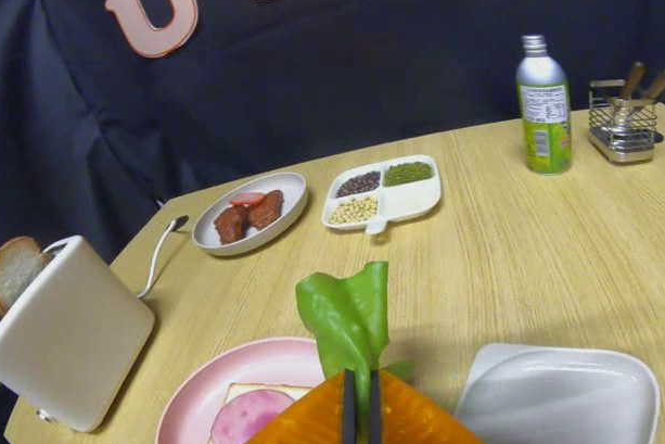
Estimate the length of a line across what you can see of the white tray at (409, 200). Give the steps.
Actual size ≈ 15.9 cm
Opposite edges: (322, 212), (440, 180)
Apparent size = sqrt((440 - 322)^2 + (212 - 180)^2) = 122 px
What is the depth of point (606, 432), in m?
0.14
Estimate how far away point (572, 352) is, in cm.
19.4
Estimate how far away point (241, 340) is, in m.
0.33
